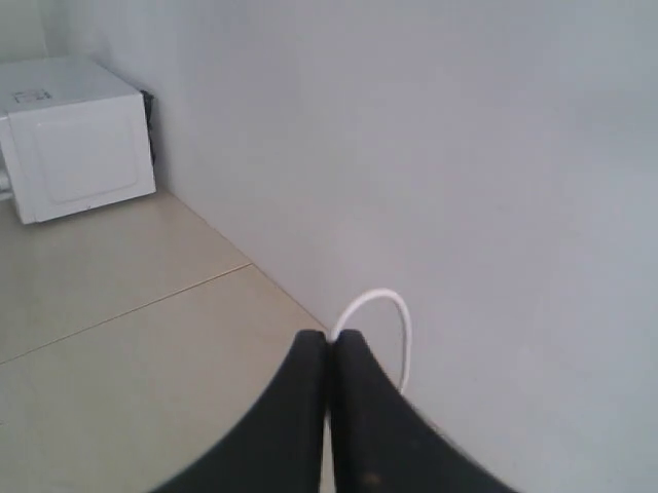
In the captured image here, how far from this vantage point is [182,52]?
100.0 centimetres

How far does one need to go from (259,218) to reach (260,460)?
2.938 feet

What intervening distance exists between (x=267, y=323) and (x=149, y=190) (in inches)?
22.16

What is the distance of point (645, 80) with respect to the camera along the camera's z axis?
387 mm

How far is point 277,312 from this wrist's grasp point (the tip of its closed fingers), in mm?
806

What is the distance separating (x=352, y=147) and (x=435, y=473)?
63.2 cm

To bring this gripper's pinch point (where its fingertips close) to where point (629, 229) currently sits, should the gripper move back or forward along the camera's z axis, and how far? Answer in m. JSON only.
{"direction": "forward", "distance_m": 0.310}

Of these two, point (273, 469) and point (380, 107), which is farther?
point (380, 107)

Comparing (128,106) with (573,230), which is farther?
(128,106)

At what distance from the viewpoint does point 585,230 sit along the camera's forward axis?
0.46m

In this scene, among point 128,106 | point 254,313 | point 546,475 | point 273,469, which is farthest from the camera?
point 128,106

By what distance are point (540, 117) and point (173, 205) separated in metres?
0.96

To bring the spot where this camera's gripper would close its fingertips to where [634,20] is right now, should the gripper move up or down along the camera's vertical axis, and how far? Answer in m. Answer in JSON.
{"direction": "up", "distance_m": 0.186}

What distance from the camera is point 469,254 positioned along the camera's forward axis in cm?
57.5

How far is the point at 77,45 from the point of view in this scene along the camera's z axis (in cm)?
155.9

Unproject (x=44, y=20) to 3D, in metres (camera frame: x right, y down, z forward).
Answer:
(-0.965, -0.706, 1.749)

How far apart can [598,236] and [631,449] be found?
213 millimetres

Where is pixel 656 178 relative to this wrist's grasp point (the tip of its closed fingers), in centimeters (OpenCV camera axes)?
(25.9, -7.0, 28.2)

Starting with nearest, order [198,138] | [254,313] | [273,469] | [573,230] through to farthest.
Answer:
[273,469], [573,230], [254,313], [198,138]

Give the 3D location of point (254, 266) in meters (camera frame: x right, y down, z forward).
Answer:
(-0.148, 0.082, 1.030)

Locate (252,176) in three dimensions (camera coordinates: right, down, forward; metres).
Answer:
(-0.137, -0.092, 0.928)

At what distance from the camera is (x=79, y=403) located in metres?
0.73

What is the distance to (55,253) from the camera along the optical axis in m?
1.06

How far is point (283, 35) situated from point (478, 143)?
0.35 meters

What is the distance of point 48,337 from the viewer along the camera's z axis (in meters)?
0.85

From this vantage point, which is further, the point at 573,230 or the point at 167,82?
the point at 167,82

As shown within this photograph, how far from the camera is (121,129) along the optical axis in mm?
1158
